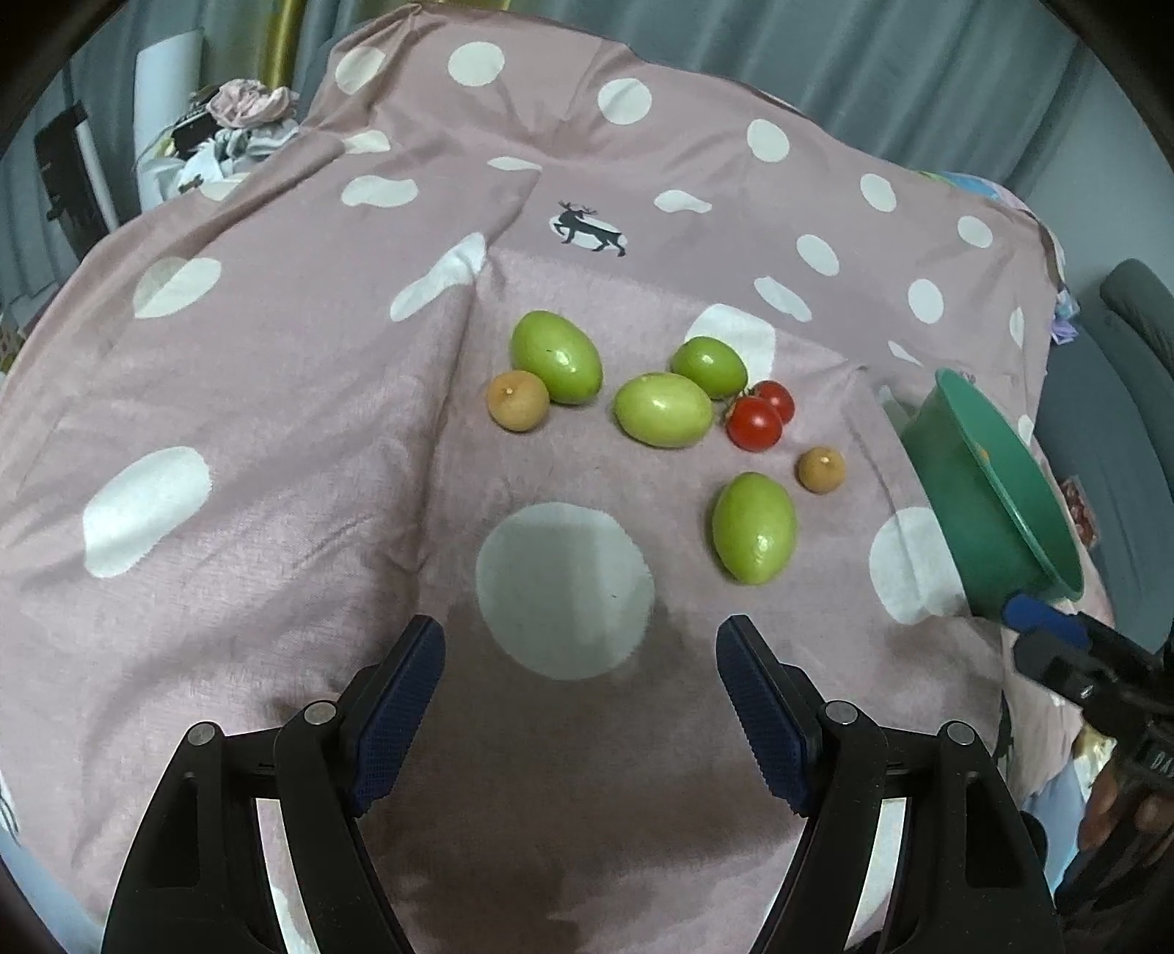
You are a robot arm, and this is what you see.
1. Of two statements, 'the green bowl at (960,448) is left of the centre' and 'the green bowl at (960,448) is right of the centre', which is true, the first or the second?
The second
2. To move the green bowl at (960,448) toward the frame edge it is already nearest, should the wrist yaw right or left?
Left
